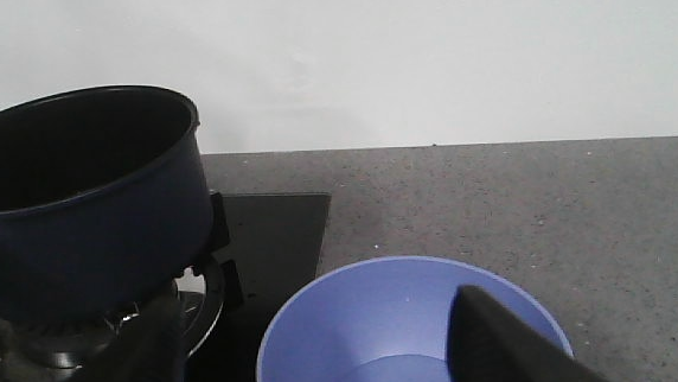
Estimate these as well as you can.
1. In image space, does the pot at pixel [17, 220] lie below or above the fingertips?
above
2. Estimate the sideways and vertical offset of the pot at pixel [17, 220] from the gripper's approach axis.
left by 0.151 meters and down by 0.055 meters
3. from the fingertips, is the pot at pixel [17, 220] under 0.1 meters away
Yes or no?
no
